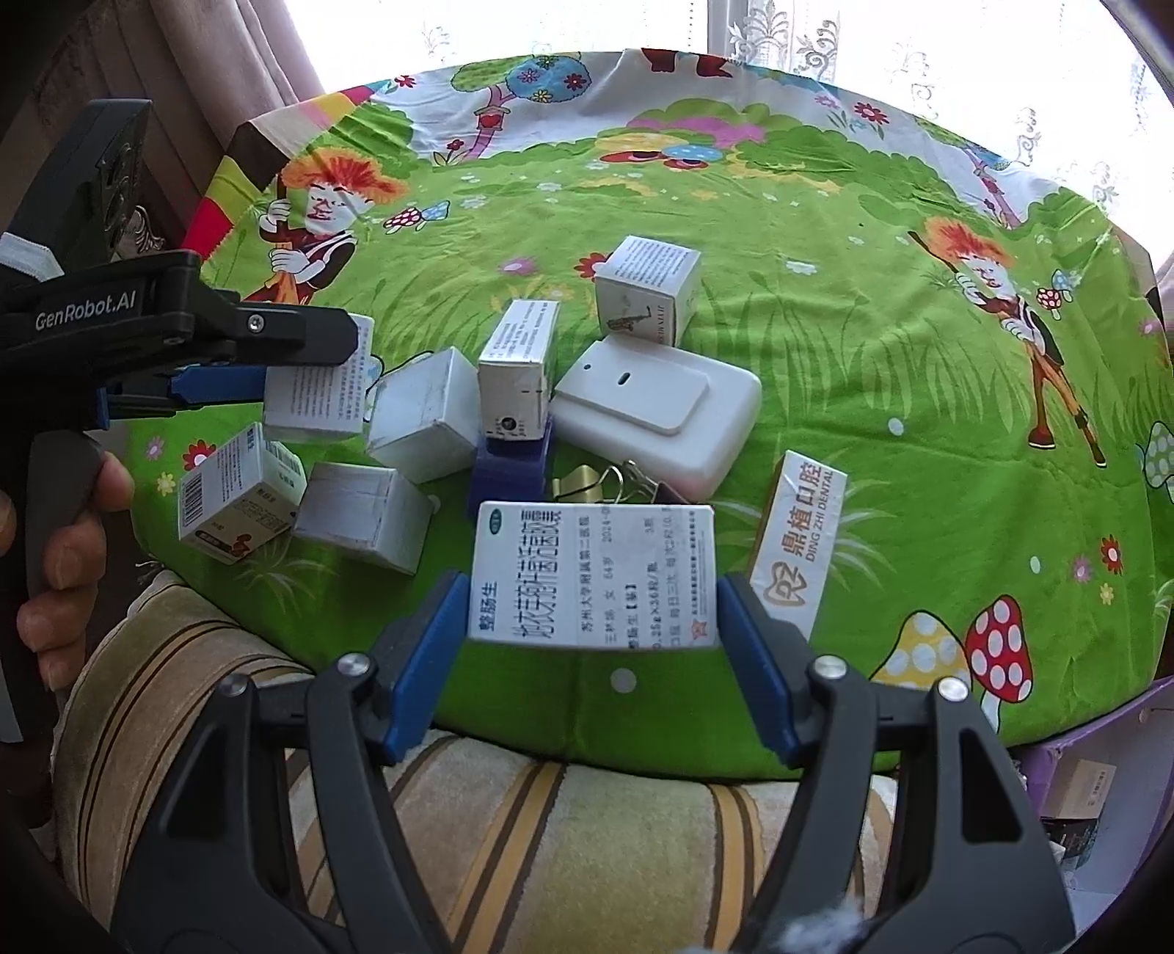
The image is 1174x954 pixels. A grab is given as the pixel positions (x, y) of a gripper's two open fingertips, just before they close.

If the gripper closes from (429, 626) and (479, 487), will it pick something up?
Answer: No

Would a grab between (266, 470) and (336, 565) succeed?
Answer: No

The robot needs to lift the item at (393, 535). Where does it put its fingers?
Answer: [[318, 556], [446, 507]]

